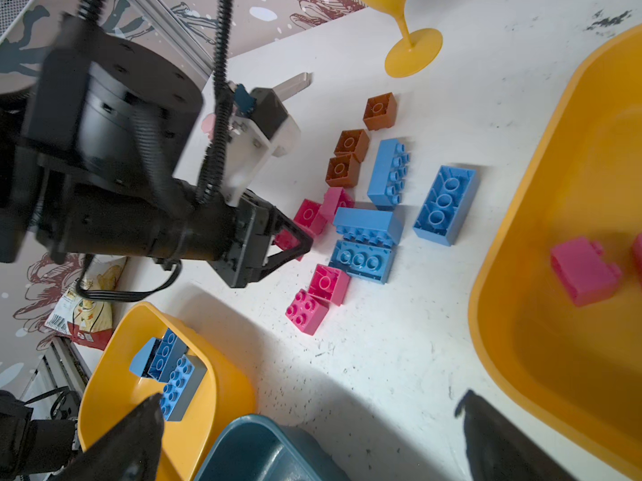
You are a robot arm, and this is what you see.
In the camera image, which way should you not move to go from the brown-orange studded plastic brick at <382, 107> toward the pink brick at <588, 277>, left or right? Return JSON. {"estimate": "left"}
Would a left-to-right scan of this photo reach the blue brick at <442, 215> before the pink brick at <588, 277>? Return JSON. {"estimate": "yes"}
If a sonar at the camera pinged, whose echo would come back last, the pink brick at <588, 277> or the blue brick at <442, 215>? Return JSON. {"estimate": "the blue brick"}
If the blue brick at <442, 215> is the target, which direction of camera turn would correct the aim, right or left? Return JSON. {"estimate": "right"}
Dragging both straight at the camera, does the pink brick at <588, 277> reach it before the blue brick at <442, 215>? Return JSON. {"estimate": "yes"}
